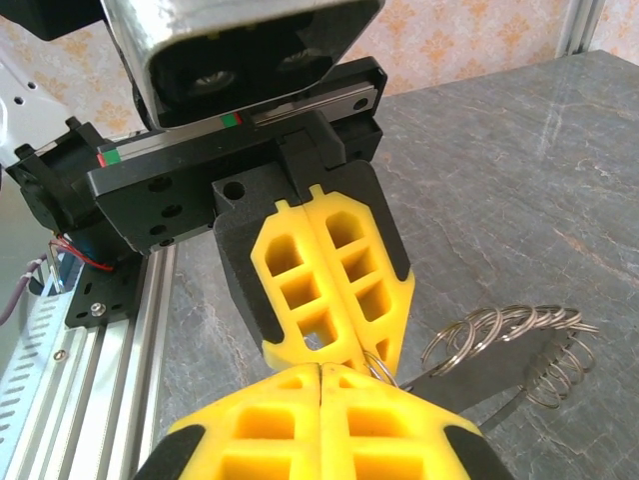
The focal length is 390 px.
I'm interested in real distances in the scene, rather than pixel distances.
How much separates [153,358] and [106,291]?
4.03 inches

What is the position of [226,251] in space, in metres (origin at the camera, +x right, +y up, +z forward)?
(-0.026, -0.004, 0.105)

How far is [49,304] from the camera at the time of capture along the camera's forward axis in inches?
16.13

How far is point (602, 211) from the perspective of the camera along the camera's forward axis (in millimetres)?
392

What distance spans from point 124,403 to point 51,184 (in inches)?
7.64

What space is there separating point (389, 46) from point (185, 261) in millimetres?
499

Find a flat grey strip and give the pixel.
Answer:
[479,373]

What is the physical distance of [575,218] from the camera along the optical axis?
0.390m

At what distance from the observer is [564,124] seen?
0.513 m

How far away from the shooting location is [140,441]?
0.294 meters

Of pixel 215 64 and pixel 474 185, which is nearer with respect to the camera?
pixel 215 64

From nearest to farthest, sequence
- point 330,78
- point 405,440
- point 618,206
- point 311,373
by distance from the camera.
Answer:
point 405,440 < point 311,373 < point 330,78 < point 618,206

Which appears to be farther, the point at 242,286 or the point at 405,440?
the point at 242,286

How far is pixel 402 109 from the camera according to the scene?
1.976ft

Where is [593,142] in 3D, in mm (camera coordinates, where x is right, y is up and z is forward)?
(332, 116, 475)

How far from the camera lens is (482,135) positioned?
521 millimetres

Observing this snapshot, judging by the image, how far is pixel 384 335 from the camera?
0.117 metres

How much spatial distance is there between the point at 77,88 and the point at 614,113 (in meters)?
0.782
